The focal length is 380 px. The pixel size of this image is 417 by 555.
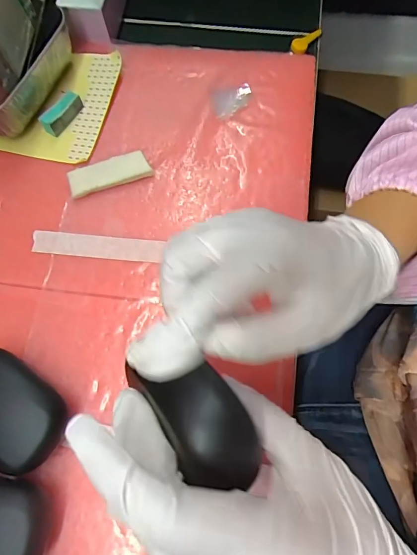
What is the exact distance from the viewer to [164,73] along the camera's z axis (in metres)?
0.363

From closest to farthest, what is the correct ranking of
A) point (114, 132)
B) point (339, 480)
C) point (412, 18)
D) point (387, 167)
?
point (339, 480), point (387, 167), point (114, 132), point (412, 18)

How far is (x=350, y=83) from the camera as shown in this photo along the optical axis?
625 mm

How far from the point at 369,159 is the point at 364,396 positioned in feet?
0.572

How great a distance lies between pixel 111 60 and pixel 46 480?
35.9 centimetres

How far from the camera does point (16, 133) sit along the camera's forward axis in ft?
1.076

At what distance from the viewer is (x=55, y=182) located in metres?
0.327

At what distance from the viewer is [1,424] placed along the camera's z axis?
0.766ft

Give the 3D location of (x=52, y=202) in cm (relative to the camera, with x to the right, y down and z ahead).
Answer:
(-13.3, -6.4, 32.1)

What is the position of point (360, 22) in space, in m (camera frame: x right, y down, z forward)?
(0.308, -0.518, 0.763)

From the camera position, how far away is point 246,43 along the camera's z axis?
40.8 cm

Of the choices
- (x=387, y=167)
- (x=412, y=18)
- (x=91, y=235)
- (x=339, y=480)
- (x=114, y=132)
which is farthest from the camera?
(x=412, y=18)

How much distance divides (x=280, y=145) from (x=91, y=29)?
216 millimetres

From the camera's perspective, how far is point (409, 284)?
238 mm

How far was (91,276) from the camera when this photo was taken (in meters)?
0.302

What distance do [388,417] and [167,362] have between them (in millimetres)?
185

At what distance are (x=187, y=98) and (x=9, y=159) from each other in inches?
6.72

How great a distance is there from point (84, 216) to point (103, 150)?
0.068 m

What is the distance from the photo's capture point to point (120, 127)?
0.347 metres

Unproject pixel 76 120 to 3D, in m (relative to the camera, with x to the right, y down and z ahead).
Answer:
(-0.121, -0.144, 0.345)

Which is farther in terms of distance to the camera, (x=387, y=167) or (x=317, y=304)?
(x=387, y=167)

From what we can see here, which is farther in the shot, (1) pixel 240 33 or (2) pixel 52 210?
(1) pixel 240 33

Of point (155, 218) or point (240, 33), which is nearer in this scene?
point (155, 218)
